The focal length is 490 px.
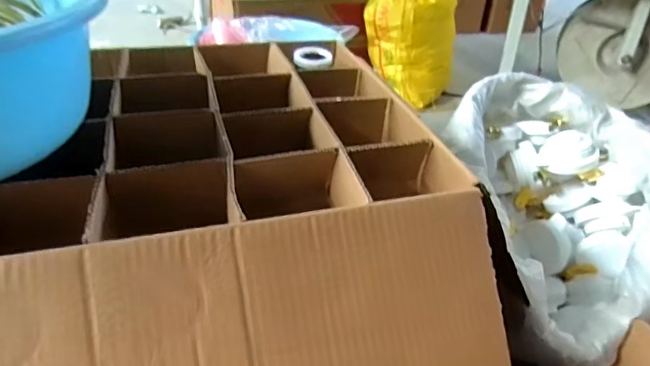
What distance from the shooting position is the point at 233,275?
383 millimetres

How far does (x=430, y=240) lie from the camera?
0.44m

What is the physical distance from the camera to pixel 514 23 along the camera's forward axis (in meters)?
2.07

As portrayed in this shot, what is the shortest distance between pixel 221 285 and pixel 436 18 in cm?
201.4

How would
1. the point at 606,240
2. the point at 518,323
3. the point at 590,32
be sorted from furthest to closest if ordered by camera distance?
the point at 590,32 → the point at 606,240 → the point at 518,323

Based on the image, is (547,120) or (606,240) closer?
(606,240)

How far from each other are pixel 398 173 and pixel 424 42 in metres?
1.73

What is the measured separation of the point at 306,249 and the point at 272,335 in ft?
0.24

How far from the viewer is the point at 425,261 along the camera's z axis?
0.43 metres

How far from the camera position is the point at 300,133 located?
2.009 feet

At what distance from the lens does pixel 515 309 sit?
59.7 cm

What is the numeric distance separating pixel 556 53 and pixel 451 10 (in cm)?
56.1

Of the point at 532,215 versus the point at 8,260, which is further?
the point at 532,215

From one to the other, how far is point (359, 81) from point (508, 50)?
155.5 centimetres

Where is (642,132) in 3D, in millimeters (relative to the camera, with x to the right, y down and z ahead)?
(521, -83, 807)

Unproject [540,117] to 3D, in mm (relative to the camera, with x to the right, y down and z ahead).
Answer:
(405, -122, 924)

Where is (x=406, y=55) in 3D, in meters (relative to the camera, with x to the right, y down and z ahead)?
(0.362, -0.567, 2.184)

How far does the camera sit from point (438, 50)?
2207 mm

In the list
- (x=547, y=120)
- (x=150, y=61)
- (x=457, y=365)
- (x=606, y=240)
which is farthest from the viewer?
(x=547, y=120)

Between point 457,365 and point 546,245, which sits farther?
point 546,245

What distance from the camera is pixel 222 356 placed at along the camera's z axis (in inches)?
14.69

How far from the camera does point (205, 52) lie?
77.4 cm

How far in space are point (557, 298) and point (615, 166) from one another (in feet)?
0.84
